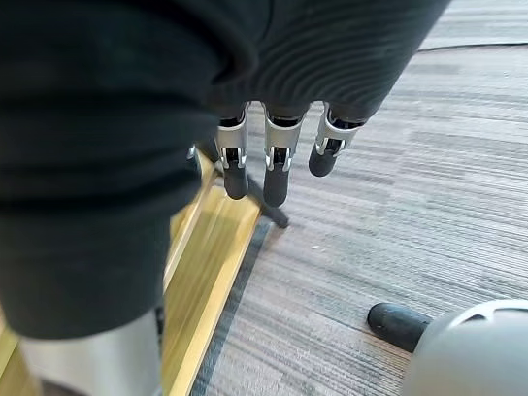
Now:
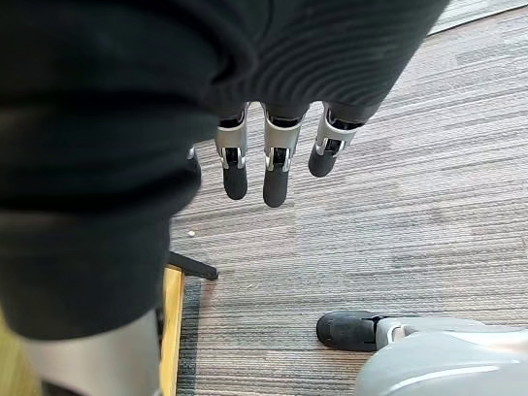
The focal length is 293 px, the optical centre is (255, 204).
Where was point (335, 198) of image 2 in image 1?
[443, 192]
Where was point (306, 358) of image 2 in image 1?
[347, 333]
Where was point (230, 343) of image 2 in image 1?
[279, 290]
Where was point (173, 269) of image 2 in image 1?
[253, 203]
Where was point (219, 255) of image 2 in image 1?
[296, 207]
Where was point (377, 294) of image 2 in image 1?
[448, 305]
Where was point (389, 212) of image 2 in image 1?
[501, 229]
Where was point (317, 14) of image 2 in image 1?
on the gripper
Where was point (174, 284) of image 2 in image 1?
[249, 218]
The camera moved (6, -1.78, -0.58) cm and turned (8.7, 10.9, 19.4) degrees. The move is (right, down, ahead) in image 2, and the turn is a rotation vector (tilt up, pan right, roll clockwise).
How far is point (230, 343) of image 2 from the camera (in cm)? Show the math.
Match in image 1: (279, 290)
Lens distortion: small
Corrected for the turn = (279, 290) rotated by (-8.7, -10.9, -19.4) degrees = (260, 335)
Shift in x = 260 − 230 = 30 px
Pixels from centre = 260 − 255 = 5 px
Depth = (focal length × move right − pixels from centre × move ahead) ÷ shift = (293 × 6 − 5 × (-0.58)) ÷ 30 = (1758 − (-2.9)) ÷ 30 = 1760.9 ÷ 30 = 58.7 cm
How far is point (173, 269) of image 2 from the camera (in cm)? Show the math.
Match in image 1: (253, 203)
Lens distortion: small
Corrected for the turn = (253, 203) rotated by (-8.7, -10.9, -19.4) degrees = (205, 258)
Shift in x = 205 − 173 = 32 px
Pixels from centre = 205 − 255 = -50 px
Depth = (focal length × move right − pixels from centre × move ahead) ÷ shift = (293 × 6 − (-50) × (-0.58)) ÷ 32 = (1758 − 29) ÷ 32 = 1729 ÷ 32 = 54.0 cm
